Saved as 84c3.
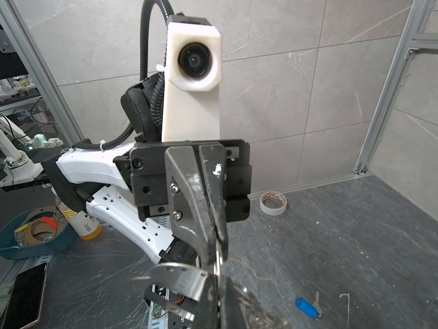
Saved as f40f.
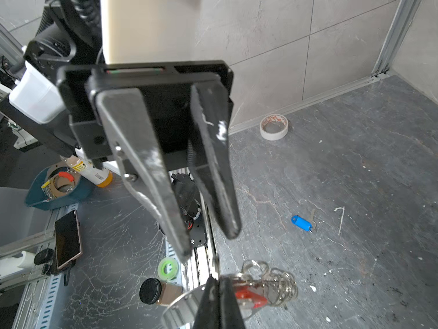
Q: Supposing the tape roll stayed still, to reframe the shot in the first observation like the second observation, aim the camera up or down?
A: down
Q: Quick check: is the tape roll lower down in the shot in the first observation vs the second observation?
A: yes
